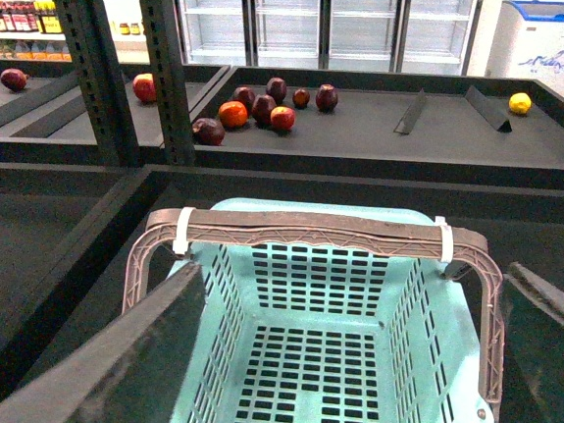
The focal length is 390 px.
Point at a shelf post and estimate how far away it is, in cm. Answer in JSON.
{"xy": [164, 45], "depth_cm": 71.3}
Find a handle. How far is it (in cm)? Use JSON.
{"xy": [249, 229], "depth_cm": 29.5}
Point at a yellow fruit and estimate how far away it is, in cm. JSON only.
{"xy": [520, 103], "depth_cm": 132.8}
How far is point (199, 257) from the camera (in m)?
0.432
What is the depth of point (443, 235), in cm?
28.9
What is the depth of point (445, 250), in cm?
28.6
